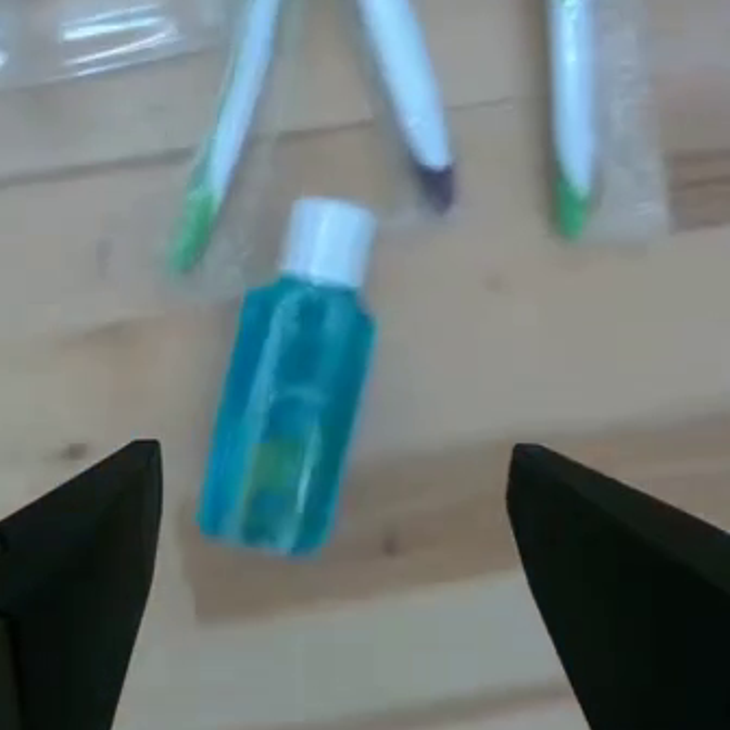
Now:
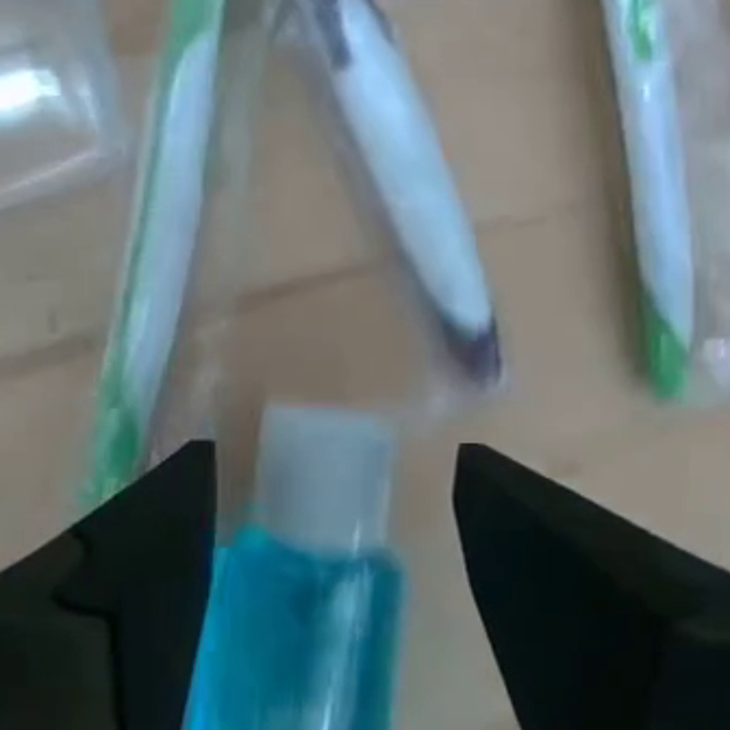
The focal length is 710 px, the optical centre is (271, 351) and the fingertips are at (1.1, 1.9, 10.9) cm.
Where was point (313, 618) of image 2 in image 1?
[313, 328]
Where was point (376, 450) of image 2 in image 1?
[364, 228]
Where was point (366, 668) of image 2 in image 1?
[343, 372]
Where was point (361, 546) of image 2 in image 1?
[348, 284]
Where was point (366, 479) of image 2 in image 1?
[355, 242]
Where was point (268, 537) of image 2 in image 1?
[287, 275]
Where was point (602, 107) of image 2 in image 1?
[539, 28]
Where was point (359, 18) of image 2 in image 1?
out of view
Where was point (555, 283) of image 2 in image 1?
[496, 147]
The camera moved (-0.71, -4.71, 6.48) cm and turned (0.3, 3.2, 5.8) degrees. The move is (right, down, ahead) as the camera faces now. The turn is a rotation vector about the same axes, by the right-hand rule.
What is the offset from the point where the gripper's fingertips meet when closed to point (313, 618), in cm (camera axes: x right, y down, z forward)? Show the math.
Match in image 1: (313, 328)
Lens distortion: small
Without the rotation = (313, 328) rotated by (-0.3, -3.2, -5.8) degrees = (271, 330)
Shift in y = 330 - 618 = -288 px
Pixels from centre = 330 - 351 = -21 px
Depth = (focal length × move down - pixels from centre × move ahead) / shift = (710 × (-4.71) - (-21) × 6.48) / (-288) = (-3344.1 - (-136.08)) / (-288) = -3208.02 / (-288) = 11.1 cm
Right of the camera = (x - centre x) × depth / focal length = (313 - 271) × 11.1 / 710 = 0.7 cm
Down from the camera = (y - centre y) × depth / focal length = (618 - 351) × 11.1 / 710 = 4.2 cm
Offset = (right, down, depth) - fingertips = (0.7, 4.2, 11.1) - (1.1, 1.9, 10.9) = (-0.4, 2.3, 0.2) cm
If I closed now, would that point be between the fingertips? no
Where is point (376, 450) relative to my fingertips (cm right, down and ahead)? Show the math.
Match in image 1: (364, 228)
Lens distortion: small
Without the rotation = (364, 228) rotated by (-0.3, -3.2, -5.8) degrees = (311, 226)
Shift in y = 226 - 450 = -224 px
Pixels from centre = 226 - 351 = -125 px
Depth = (focal length × move down - pixels from centre × move ahead) / shift = (710 × (-4.71) - (-125) × 6.48) / (-224) = (-3344.1 - (-810)) / (-224) = -2534.1 / (-224) = 11.3 cm
Right of the camera = (x - centre x) × depth / focal length = (376 - 271) × 11.3 / 710 = 1.7 cm
Down from the camera = (y - centre y) × depth / focal length = (450 - 351) × 11.3 / 710 = 1.6 cm
Offset = (right, down, depth) - fingertips = (1.7, 1.6, 11.3) - (1.1, 1.9, 10.9) = (0.6, -0.3, 0.4) cm
If I closed now, would that point be between the fingertips? yes
